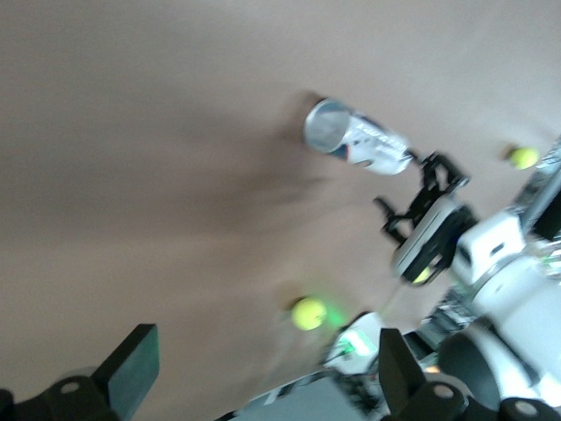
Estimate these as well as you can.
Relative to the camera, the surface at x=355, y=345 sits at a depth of 42.3 inches.
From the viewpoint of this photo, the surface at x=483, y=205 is 49.8 inches away.
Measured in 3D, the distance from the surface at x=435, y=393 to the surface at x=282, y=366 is 37.6 inches.
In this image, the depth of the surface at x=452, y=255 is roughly 17.0 inches.
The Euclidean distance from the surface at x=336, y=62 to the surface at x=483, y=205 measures 39.1 inches.
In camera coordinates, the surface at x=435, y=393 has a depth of 4.0 inches.
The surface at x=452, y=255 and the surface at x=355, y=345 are 28.5 inches apart.
